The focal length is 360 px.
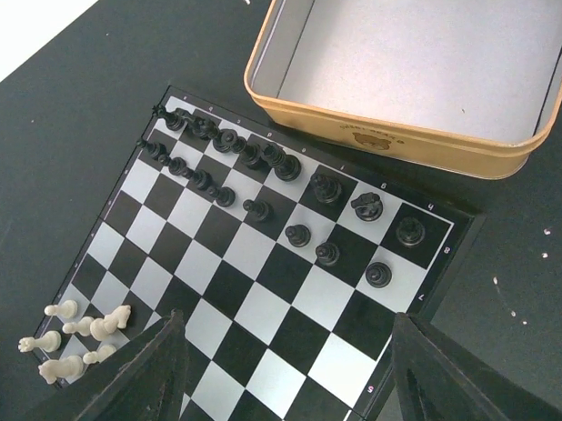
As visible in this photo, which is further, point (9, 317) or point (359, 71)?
point (9, 317)

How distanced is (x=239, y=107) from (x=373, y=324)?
196 millimetres

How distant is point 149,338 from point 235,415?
194 millimetres

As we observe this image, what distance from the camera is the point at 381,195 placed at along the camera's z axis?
0.763ft

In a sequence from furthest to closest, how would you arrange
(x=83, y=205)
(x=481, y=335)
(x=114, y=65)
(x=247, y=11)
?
(x=114, y=65) → (x=83, y=205) → (x=247, y=11) → (x=481, y=335)

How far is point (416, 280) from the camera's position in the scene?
0.21 m

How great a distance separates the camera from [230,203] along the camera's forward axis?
0.27 metres

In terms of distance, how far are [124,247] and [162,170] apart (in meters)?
0.07

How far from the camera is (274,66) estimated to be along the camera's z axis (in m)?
0.27

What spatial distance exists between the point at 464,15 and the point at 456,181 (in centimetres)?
12.1

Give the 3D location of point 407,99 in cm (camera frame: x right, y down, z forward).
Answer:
(9.0, -7.9, 25.2)

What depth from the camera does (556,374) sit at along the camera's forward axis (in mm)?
193

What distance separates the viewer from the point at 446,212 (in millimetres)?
216

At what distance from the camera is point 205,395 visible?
9.76 inches

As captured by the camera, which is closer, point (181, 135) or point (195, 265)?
point (195, 265)

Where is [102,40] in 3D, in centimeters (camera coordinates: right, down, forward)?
(-20.3, -19.3, 39.9)

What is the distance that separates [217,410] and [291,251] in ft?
0.40

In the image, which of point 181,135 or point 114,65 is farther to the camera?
point 114,65

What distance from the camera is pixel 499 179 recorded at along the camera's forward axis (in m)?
0.22

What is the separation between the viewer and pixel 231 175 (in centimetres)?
27.7

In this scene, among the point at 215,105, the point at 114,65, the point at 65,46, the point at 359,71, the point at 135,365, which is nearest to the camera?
the point at 135,365

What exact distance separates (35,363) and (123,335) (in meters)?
0.13

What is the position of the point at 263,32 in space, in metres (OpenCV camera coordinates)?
(-0.012, -0.124, 0.246)
